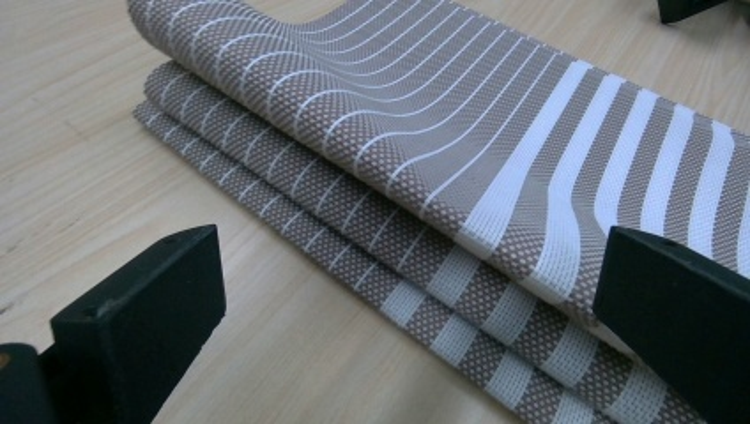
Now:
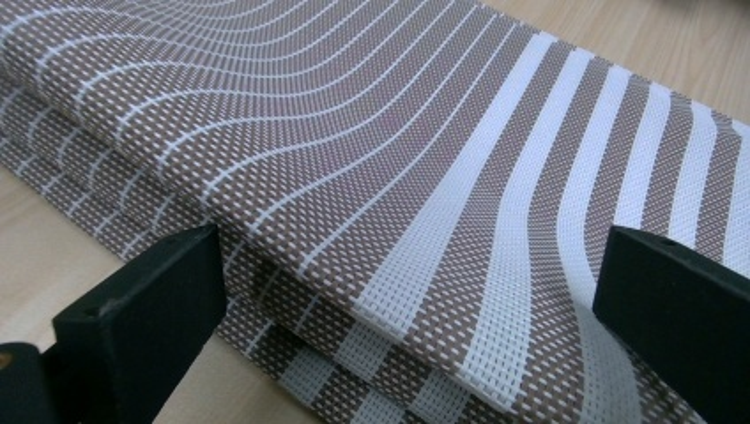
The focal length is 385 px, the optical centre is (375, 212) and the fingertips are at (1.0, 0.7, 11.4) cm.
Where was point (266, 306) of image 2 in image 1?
[377, 248]
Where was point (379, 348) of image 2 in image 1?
[466, 273]
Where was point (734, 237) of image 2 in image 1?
[747, 232]
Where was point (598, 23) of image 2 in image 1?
[629, 54]
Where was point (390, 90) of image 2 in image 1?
[453, 103]
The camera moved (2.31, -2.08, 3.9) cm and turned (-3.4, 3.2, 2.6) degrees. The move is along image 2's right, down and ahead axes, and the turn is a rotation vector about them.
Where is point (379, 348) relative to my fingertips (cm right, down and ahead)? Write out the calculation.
Match in image 1: (466, 273)
Lens distortion: small
Corrected for the turn = (466, 273) rotated by (3.4, -3.2, -2.6) degrees = (445, 246)
Parallax in y = 246 - 348 = -102 px
Pixels from centre = 246 - 212 = 34 px
Depth = (focal length * move down - pixels from centre * move ahead) / parallax = (385 * (-2.08) - 34 * 3.9) / (-102) = (-800.8 - 132.6) / (-102) = -933.4 / (-102) = 9.2 cm
Right of the camera = (x - centre x) * depth / focal length = (379 - 375) * 9.2 / 385 = 0.1 cm
Down from the camera = (y - centre y) * depth / focal length = (348 - 212) * 9.2 / 385 = 3.2 cm
Offset = (right, down, depth) - fingertips = (0.1, 3.2, 9.2) - (1.0, 0.7, 11.4) = (-0.9, 2.5, -2.2) cm
Between the fingers? maybe
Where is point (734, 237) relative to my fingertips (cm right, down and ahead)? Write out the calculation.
Match in image 1: (747, 232)
Lens distortion: small
Corrected for the turn = (747, 232) rotated by (3.4, -3.2, -2.6) degrees = (707, 193)
Parallax in y = 193 - 237 = -44 px
Pixels from centre = 193 - 212 = -19 px
Depth = (focal length * move down - pixels from centre * move ahead) / parallax = (385 * (-2.08) - (-19) * 3.9) / (-44) = (-800.8 - (-74.1)) / (-44) = -726.7 / (-44) = 16.5 cm
Right of the camera: about 15.6 cm
Down from the camera: about 1.1 cm
Offset = (right, down, depth) - fingertips = (15.6, 1.1, 16.5) - (1.0, 0.7, 11.4) = (14.6, 0.4, 5.1) cm
Between the fingers? no
